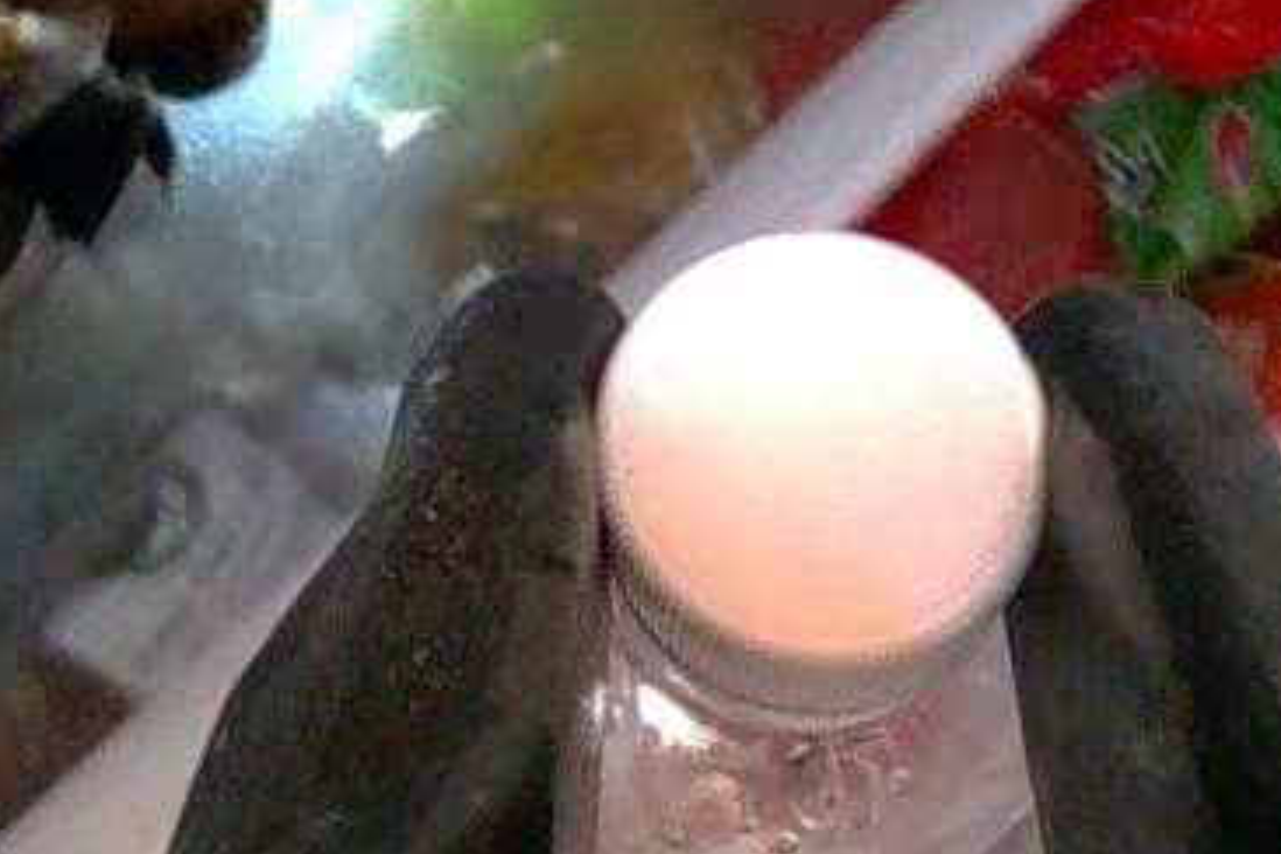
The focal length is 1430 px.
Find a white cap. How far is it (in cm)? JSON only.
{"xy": [817, 411], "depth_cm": 8.5}
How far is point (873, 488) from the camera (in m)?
0.084
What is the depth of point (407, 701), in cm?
6.1
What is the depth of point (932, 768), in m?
0.109
